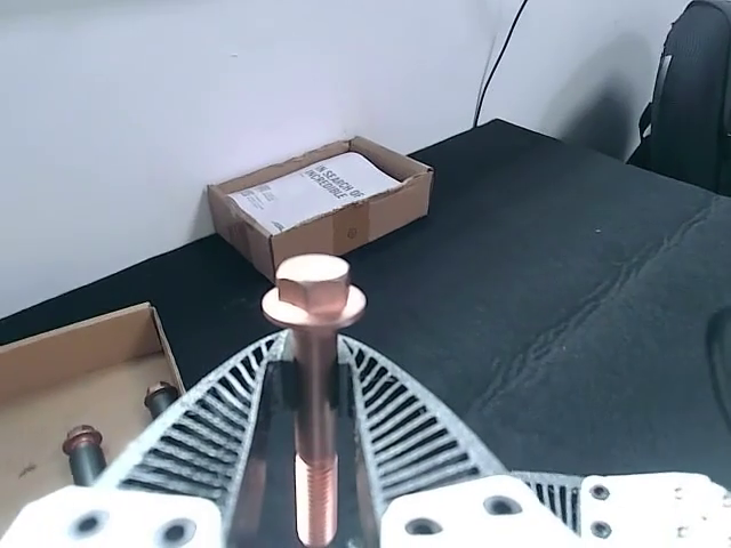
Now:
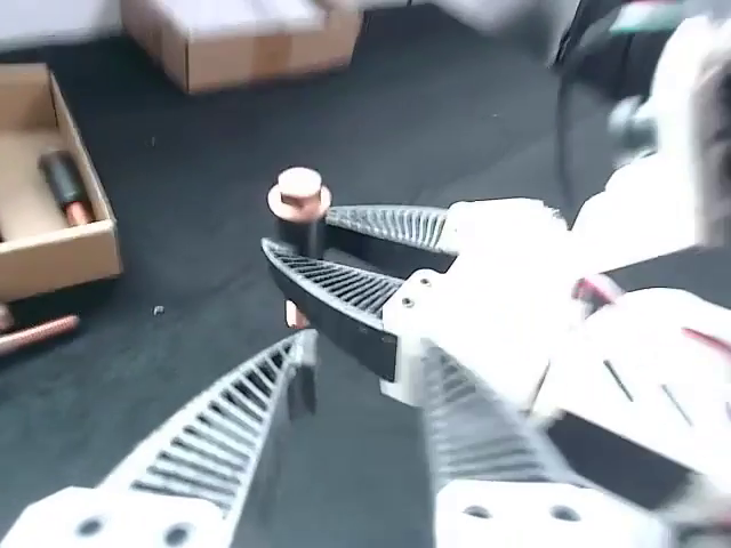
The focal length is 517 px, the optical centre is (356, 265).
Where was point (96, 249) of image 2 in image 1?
hidden
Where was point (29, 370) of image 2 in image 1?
out of view
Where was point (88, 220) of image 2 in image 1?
hidden
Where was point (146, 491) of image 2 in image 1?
on the gripper
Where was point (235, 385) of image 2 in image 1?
on the gripper
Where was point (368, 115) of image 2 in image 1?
[458, 264]
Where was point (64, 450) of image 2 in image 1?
out of view
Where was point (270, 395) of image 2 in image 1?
on the gripper
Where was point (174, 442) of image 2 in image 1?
on the gripper
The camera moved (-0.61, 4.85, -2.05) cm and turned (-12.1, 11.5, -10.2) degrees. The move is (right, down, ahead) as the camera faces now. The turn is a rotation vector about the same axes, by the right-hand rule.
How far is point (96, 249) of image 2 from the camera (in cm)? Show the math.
Same point in image 1: hidden, so can't triangulate
Depth ~ 28.2 cm
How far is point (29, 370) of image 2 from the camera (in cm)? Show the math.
Same point in image 1: out of view, so can't triangulate
Depth ~ 25.5 cm
